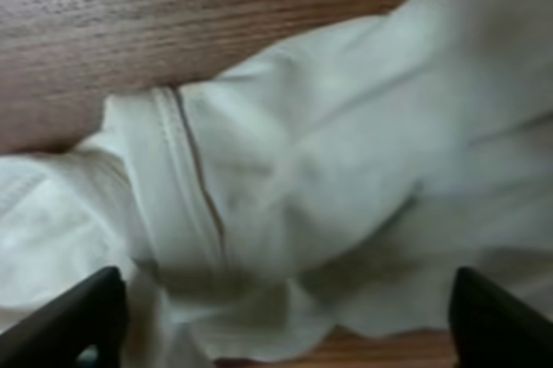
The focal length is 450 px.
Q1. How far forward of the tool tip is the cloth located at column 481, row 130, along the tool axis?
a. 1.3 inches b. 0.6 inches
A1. a

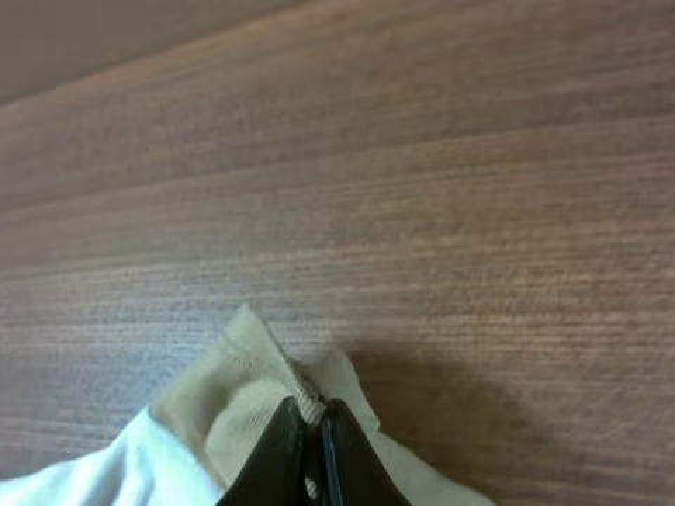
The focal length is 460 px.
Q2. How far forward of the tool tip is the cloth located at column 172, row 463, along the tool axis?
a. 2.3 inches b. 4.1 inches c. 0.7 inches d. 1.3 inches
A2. d

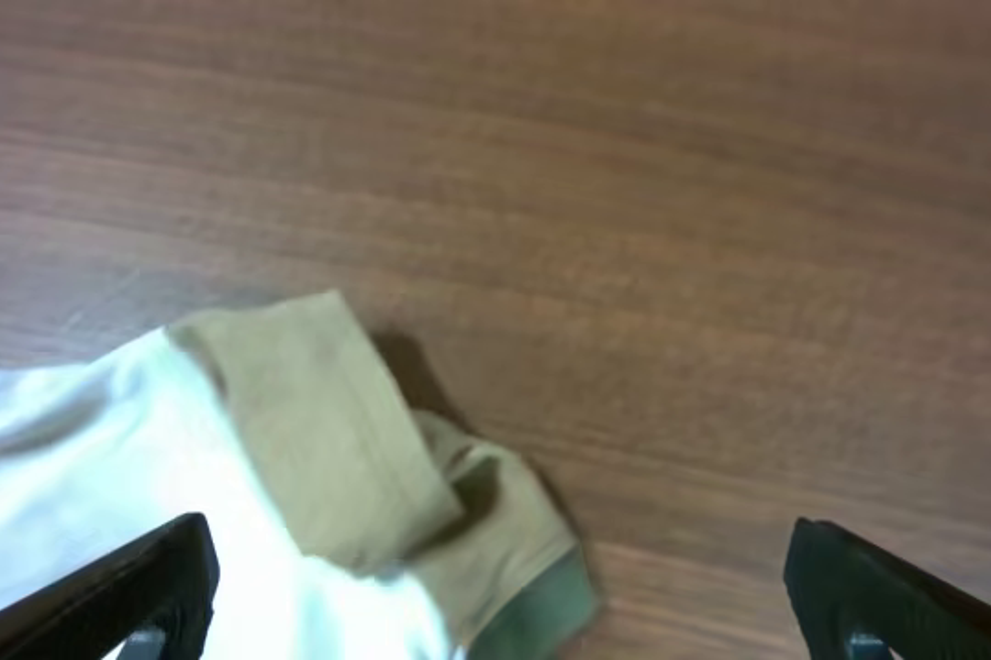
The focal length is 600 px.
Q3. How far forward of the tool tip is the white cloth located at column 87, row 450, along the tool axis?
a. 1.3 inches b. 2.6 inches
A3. b

